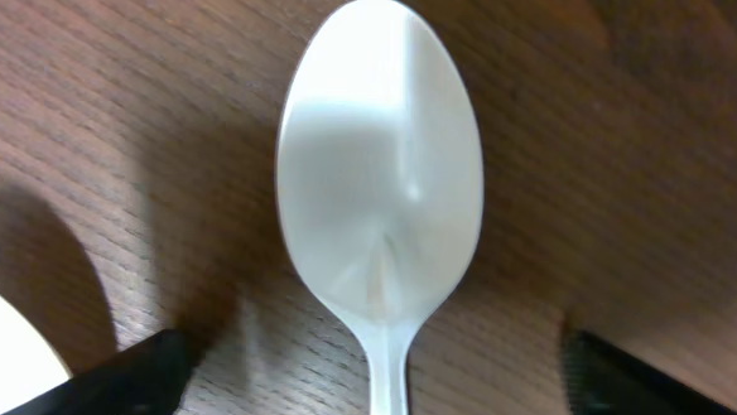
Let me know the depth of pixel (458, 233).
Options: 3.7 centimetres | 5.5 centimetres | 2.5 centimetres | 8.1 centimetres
8.1 centimetres
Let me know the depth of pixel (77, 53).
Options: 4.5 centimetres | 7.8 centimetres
7.8 centimetres
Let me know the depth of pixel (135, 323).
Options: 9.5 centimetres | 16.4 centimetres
9.5 centimetres
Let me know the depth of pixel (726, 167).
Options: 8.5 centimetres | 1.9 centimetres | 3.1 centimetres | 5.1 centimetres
8.5 centimetres
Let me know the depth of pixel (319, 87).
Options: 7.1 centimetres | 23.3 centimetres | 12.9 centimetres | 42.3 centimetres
7.1 centimetres
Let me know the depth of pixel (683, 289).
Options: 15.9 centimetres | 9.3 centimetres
9.3 centimetres
